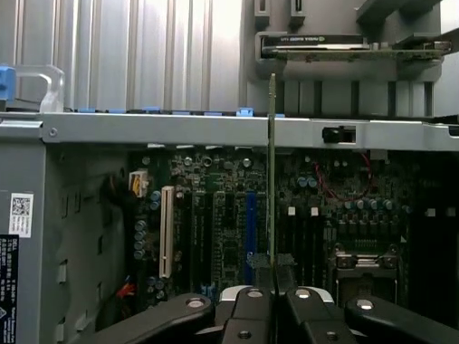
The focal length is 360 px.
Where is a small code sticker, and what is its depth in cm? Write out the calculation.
Position in the image: (22, 200)
Edge pixels: (19, 236), (22, 193)
Span in the image = √((22 − 19)² + (236 − 193)²) = 43 px
Actual span ≈ 2.6 cm
Depth = focal length × actual span ÷ span in the image = 360 × 2.6 ÷ 43 = 21.8 cm
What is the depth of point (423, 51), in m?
0.299
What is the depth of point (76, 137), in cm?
20.6
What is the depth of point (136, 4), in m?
0.377
